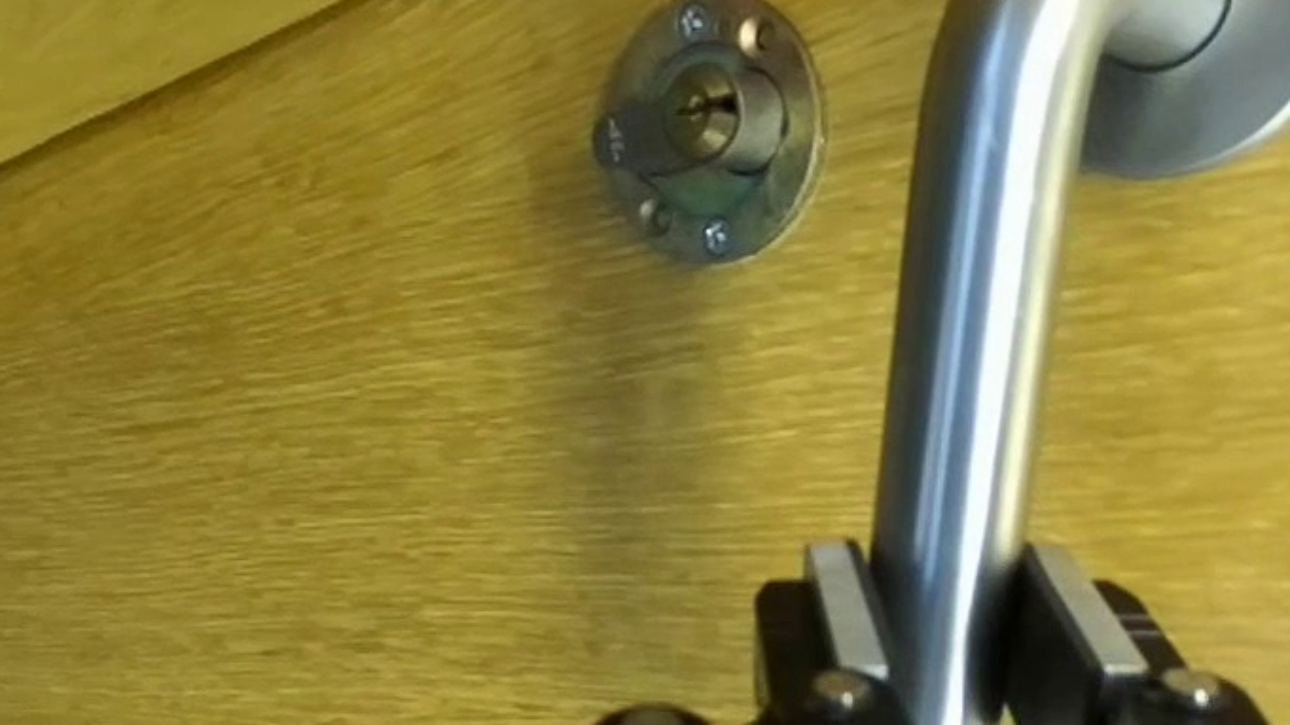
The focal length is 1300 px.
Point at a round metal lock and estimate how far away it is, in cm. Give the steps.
Pixel: (707, 125)
Edge pixels: (654, 245), (772, 8)
Apparent size = √((772 − 654)² + (245 − 8)²) = 265 px
Actual size ≈ 4.8 cm
Distance = focal length × actual size ÷ apparent size = 1300 × 4.8 ÷ 265 = 23.5 cm
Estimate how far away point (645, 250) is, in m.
0.252
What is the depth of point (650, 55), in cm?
24.1
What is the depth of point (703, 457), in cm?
25.1
